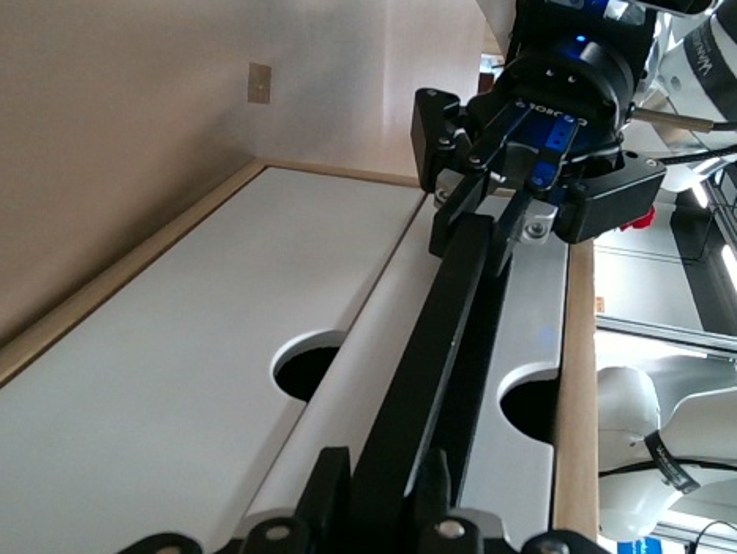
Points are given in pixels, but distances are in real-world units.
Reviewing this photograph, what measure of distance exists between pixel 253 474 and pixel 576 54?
0.750 ft

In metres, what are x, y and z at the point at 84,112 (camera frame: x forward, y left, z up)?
(0.240, 0.108, 0.063)

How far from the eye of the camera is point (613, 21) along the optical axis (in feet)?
0.898

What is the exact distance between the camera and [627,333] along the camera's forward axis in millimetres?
1439

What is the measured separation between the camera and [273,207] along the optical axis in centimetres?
32.3

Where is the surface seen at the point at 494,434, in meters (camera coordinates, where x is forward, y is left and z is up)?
(0.185, -0.039, -0.048)

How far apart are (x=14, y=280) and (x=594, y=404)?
0.670ft

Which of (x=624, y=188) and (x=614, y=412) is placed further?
(x=614, y=412)

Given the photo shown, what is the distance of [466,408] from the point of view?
188 millimetres

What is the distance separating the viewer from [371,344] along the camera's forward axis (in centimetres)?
22.3

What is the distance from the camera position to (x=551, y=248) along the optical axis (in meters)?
0.283

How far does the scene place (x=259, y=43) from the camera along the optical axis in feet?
1.192

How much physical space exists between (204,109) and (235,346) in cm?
15.0

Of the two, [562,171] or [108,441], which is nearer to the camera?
[108,441]

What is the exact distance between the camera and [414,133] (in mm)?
307

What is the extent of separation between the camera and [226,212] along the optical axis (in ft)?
1.039

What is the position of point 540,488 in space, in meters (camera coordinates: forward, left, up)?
(0.169, -0.048, -0.059)

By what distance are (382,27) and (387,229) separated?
1.206ft

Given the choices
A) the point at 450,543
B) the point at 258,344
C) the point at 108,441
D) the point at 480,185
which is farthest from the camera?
the point at 480,185

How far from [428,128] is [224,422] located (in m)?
0.162

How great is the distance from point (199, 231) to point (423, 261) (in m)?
0.110

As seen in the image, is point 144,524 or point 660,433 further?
point 660,433

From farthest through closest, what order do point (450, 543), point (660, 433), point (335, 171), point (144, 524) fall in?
point (660, 433) > point (335, 171) > point (144, 524) > point (450, 543)
